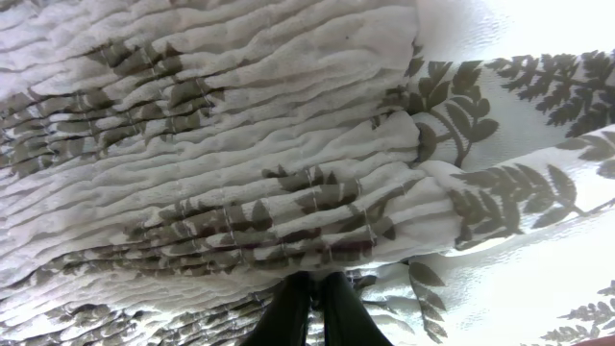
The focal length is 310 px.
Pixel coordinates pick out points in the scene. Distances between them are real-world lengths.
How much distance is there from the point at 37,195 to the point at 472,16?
112mm

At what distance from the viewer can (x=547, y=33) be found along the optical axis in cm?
7.3

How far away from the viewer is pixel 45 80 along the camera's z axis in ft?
0.228

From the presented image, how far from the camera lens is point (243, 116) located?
74mm

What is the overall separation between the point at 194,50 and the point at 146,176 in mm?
33

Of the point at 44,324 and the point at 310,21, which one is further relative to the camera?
the point at 44,324

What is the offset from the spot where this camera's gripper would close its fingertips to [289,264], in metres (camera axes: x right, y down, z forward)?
(-0.004, -0.010, -0.013)

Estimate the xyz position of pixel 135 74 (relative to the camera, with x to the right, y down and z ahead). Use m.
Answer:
(-0.039, -0.022, 0.070)

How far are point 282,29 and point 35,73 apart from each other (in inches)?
2.22

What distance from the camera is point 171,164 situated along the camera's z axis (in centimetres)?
7.7

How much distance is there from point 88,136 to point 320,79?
2.26 inches

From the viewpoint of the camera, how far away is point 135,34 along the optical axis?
66 mm

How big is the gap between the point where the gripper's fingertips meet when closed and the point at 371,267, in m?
0.023

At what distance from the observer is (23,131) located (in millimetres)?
73

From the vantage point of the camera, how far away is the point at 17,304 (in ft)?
0.281

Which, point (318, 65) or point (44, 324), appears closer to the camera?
point (318, 65)

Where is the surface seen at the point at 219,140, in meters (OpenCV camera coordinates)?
(-0.022, -0.008, 0.075)

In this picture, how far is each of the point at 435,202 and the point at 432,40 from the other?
0.125ft

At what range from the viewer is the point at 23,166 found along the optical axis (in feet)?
0.244

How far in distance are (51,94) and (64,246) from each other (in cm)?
3.9

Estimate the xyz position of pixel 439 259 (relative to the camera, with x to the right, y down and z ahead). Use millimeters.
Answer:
(34, 22, 82)

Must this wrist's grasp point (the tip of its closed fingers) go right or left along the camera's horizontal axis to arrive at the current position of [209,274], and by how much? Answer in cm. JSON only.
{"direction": "left", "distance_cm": 2.6}

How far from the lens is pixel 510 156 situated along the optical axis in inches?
3.14
